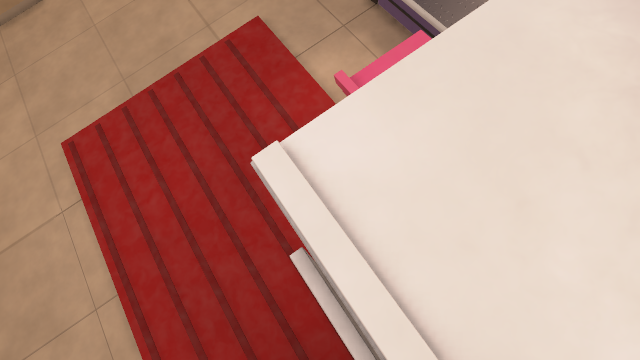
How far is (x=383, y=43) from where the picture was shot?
66.28 inches

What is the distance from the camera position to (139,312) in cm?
138.8

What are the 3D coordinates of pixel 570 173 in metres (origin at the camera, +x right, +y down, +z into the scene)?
(0.268, -0.007, 0.455)

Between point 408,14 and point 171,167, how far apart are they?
3.430ft

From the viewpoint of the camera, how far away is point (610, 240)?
0.419 metres

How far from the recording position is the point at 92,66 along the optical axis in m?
1.987

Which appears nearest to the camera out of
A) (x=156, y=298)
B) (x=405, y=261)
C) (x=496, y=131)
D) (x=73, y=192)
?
(x=405, y=261)

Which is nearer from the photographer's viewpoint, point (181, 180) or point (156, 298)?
point (156, 298)

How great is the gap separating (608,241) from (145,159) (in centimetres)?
157.4

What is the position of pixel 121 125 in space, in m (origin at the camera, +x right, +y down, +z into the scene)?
(-0.820, -0.225, 1.758)

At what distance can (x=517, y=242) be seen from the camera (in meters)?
0.437

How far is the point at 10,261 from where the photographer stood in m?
1.616

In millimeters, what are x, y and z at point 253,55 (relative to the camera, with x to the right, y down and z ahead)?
(-276, -517, 1768)

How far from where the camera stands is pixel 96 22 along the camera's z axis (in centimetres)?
211.9

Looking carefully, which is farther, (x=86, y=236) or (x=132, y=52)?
(x=132, y=52)

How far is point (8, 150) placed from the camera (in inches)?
73.60

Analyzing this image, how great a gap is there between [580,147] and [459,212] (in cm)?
15.1

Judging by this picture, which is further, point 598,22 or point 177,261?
point 177,261

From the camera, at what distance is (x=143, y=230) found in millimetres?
1517

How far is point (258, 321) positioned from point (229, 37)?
119.9 cm

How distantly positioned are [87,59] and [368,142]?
1.963 m

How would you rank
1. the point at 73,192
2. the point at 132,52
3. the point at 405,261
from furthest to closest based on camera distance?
1. the point at 132,52
2. the point at 73,192
3. the point at 405,261
